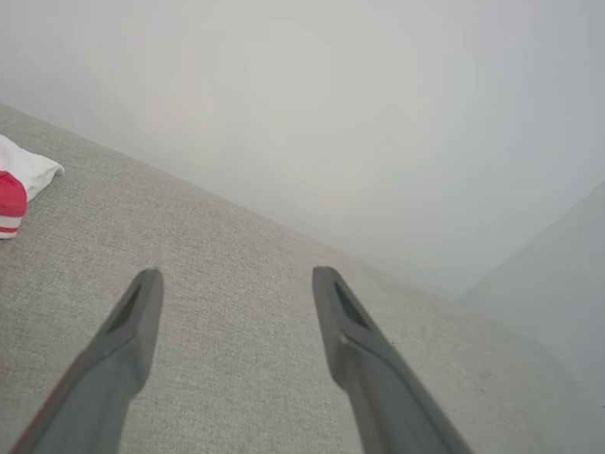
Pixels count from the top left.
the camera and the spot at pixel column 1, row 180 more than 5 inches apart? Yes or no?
Yes
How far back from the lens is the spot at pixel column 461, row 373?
403 millimeters
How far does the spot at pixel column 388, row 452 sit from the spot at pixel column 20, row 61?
600 millimeters
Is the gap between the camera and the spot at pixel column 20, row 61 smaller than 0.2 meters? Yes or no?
No
